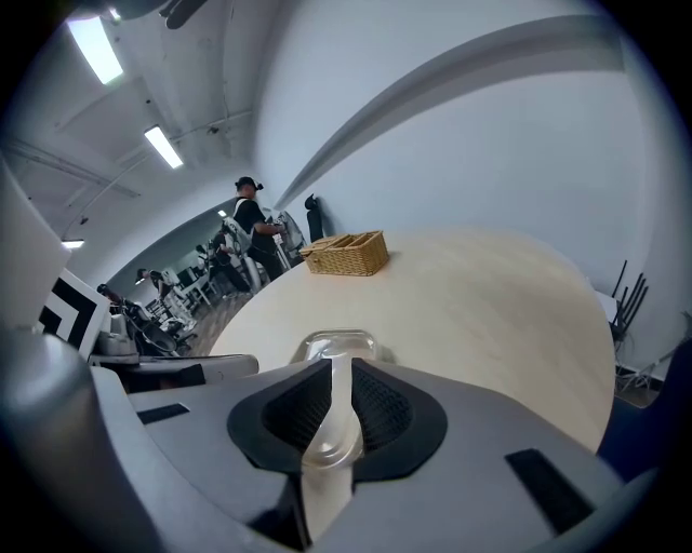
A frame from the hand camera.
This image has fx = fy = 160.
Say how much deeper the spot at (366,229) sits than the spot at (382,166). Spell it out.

fifty-three centimetres

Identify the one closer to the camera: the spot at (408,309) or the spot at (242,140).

the spot at (408,309)

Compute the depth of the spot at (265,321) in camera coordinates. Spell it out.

forty-two centimetres

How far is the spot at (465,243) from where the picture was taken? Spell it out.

thirty-nine centimetres

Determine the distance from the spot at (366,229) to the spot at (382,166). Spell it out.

sixty-three centimetres

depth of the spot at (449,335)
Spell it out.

twenty centimetres

